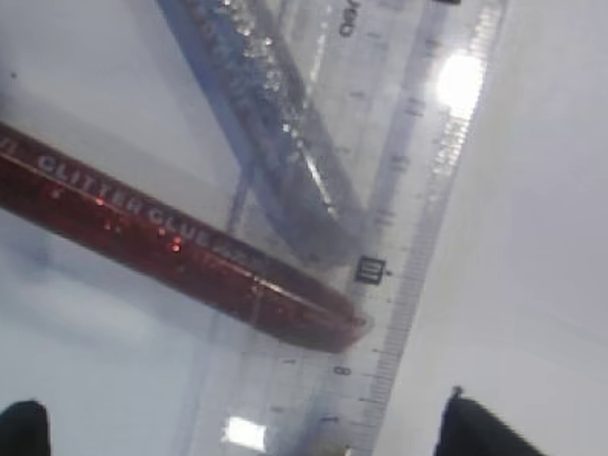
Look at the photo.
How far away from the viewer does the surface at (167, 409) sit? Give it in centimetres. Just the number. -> 15.3
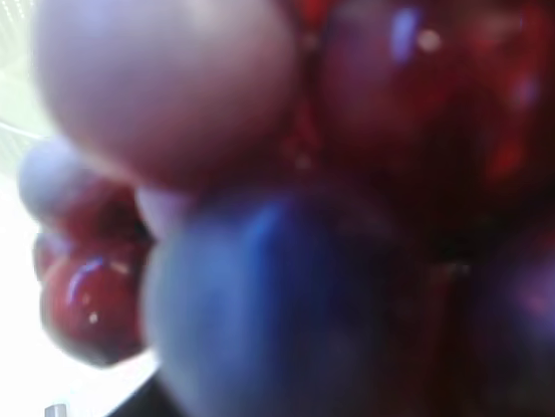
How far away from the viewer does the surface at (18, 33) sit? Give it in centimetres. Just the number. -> 42.1
